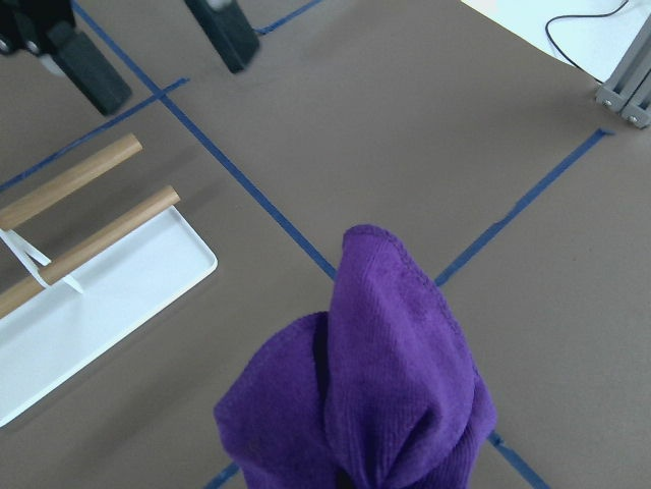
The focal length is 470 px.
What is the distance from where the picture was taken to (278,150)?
54.1cm

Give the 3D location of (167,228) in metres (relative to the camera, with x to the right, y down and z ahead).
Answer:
(-0.168, -0.015, 0.496)

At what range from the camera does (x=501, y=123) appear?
547mm

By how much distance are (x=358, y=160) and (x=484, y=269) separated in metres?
0.182

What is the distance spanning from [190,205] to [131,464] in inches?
10.03

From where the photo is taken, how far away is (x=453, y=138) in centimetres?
54.0

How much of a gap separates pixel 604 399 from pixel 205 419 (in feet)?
1.122

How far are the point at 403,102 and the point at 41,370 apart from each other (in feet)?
1.564

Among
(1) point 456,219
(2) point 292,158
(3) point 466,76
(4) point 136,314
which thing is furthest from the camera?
(3) point 466,76

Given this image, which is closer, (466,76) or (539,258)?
(539,258)

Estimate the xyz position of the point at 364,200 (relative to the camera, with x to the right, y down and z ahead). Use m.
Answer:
(0.041, -0.046, 0.505)

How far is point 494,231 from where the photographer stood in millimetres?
482

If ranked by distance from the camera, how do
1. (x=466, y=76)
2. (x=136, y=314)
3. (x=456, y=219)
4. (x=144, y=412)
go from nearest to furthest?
1. (x=144, y=412)
2. (x=136, y=314)
3. (x=456, y=219)
4. (x=466, y=76)

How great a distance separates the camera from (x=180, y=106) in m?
0.578

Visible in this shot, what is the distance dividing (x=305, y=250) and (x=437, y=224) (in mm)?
139

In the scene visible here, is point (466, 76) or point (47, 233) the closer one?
point (47, 233)

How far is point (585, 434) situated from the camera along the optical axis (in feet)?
1.275

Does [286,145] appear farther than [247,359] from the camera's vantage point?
Yes

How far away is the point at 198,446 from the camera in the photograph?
1.295ft

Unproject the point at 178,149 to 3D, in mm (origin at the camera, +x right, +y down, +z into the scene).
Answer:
(-172, -109, 547)

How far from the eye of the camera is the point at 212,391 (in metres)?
0.415

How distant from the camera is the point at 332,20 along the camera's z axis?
0.643m

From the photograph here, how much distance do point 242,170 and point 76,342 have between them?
0.790 ft
